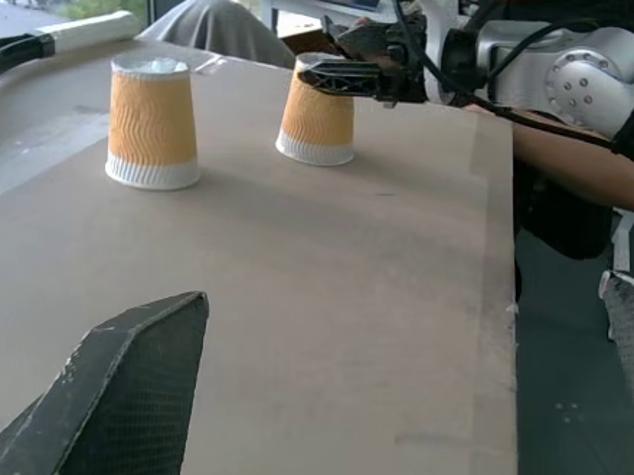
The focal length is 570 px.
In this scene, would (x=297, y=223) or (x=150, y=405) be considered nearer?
(x=150, y=405)

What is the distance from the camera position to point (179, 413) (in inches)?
3.43

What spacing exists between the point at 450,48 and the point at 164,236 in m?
0.24

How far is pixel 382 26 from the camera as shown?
1.459ft

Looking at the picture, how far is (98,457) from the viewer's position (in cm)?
6.3

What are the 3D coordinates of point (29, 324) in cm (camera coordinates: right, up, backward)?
(-14.3, -4.4, -28.9)

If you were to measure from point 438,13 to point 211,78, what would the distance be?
32.6 cm

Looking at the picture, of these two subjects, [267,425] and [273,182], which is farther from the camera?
[273,182]

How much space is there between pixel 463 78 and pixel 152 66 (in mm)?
213

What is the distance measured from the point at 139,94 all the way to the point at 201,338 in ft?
1.03

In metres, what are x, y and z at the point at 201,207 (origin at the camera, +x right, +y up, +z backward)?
(-0.082, 0.021, -0.415)

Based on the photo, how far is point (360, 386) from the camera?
0.28m

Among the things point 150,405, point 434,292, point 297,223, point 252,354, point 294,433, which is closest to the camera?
point 150,405

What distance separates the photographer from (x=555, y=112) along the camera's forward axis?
14.85 inches

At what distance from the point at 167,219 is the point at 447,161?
0.918 ft

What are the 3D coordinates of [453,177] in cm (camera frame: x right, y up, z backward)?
(12.4, 5.4, -51.5)

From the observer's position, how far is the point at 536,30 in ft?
1.22

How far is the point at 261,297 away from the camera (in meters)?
0.33

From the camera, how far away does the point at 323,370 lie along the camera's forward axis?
0.28m

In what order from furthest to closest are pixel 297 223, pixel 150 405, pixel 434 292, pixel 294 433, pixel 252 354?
pixel 297 223, pixel 434 292, pixel 252 354, pixel 294 433, pixel 150 405

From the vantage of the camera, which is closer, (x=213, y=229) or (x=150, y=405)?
(x=150, y=405)

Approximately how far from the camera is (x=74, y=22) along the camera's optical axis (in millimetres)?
614

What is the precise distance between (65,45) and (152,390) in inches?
23.66
